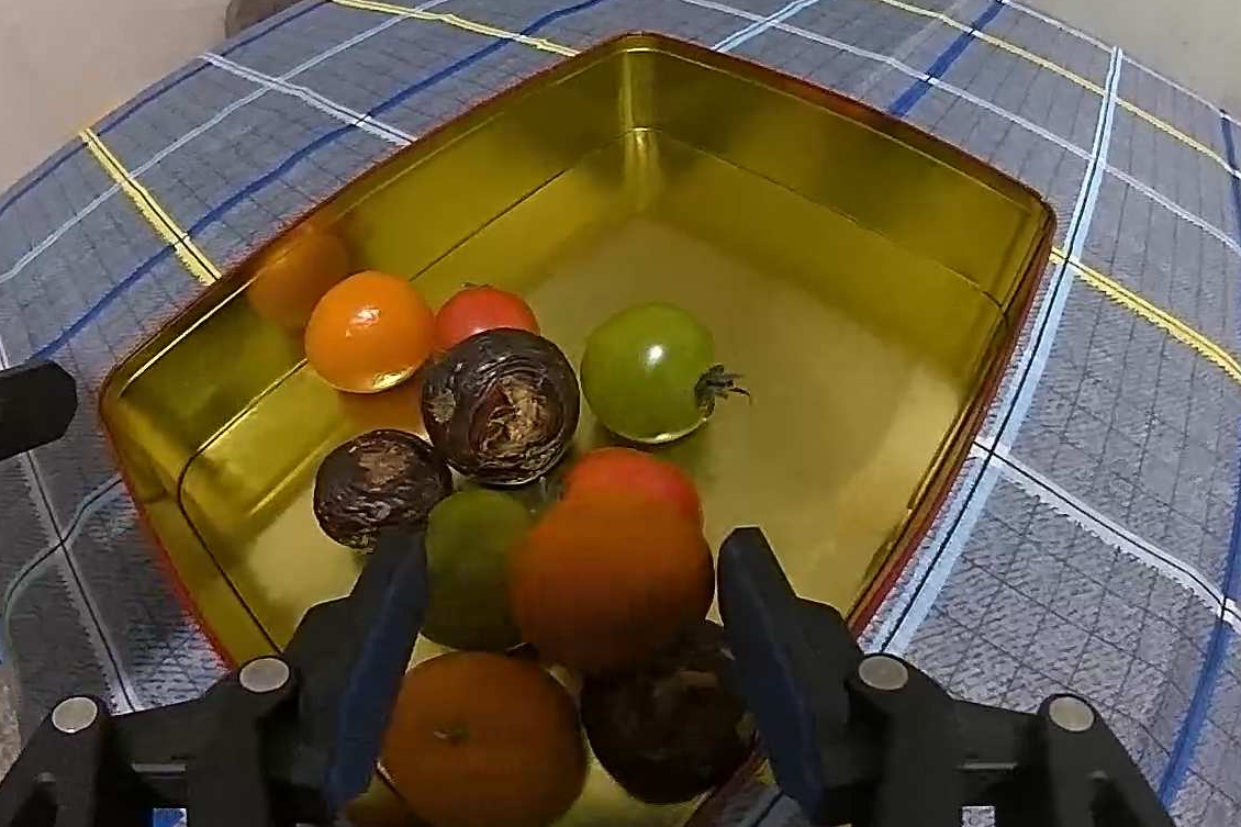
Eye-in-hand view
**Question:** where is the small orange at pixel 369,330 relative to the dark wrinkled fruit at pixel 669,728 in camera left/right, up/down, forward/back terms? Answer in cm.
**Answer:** 7.4 to the left / 7.8 up / 7.0 forward

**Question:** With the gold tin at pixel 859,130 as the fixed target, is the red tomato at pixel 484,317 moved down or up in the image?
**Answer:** up

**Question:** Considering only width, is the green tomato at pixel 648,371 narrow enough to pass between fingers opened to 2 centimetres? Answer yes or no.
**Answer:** no

